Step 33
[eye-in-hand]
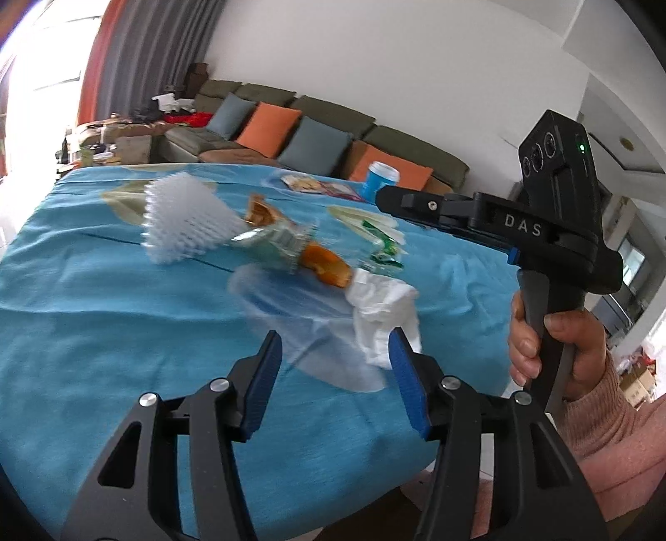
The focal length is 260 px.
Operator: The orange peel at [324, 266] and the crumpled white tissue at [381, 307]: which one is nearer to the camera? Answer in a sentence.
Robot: That would be the crumpled white tissue.
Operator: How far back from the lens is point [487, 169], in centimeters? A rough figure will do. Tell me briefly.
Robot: Close to 127 cm.
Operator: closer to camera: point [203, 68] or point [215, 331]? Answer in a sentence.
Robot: The closer one is point [215, 331].
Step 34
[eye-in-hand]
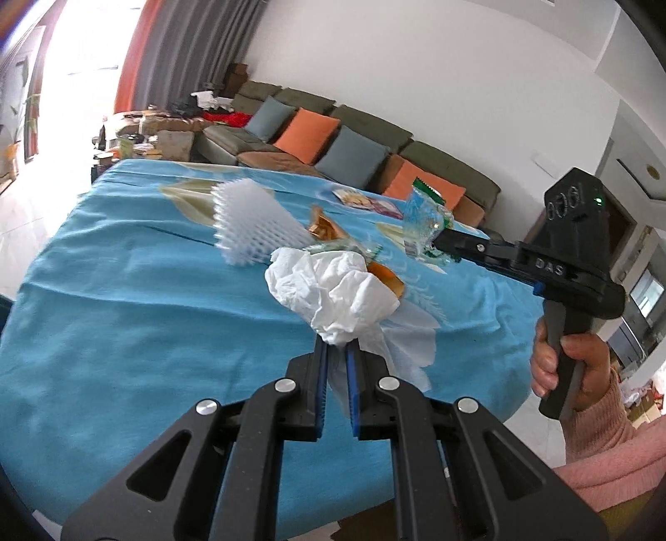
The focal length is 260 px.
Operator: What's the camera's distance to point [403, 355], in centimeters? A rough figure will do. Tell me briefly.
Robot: Somewhere near 18 cm.
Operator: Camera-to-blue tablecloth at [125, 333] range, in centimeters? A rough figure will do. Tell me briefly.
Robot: 10 cm.
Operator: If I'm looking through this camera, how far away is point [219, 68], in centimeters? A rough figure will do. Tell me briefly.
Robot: Maybe 217 cm.
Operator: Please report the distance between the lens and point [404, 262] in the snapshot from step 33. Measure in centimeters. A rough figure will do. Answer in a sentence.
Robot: The camera is 28 cm from point [404, 262] in the snapshot from step 33.
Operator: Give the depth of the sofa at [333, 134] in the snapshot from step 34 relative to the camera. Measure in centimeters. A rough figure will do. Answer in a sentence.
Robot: That's 153 cm.
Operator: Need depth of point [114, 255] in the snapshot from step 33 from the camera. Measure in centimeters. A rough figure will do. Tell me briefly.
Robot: Maybe 13 cm.
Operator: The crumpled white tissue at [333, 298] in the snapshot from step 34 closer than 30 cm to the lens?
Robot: yes
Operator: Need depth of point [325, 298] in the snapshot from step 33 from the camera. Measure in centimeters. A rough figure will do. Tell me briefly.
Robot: About 19 cm.
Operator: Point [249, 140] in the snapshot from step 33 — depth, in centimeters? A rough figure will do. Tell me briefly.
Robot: Around 155 cm.
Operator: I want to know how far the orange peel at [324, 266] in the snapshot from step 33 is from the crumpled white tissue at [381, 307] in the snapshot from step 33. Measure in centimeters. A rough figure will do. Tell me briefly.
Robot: Looks like 6 cm.
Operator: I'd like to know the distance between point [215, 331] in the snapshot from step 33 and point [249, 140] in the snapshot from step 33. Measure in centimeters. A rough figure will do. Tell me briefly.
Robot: About 178 cm, straight-line.
